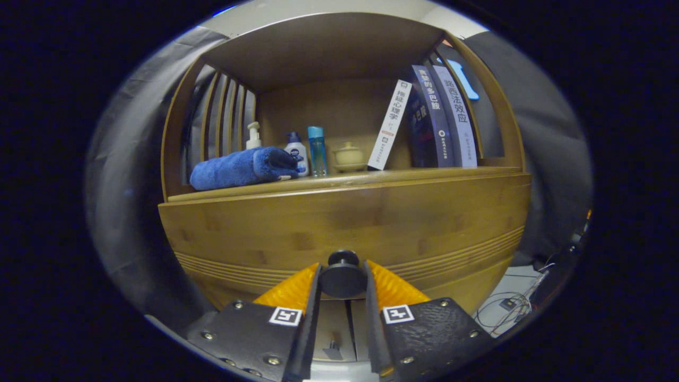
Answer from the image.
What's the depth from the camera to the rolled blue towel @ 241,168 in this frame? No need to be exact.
approximately 21 centimetres
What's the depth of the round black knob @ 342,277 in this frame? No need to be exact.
approximately 12 centimetres
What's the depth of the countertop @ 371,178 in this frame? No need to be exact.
approximately 15 centimetres
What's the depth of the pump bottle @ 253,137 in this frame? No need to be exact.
approximately 39 centimetres
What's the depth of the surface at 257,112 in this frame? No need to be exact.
approximately 46 centimetres
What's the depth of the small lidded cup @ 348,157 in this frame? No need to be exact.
approximately 39 centimetres
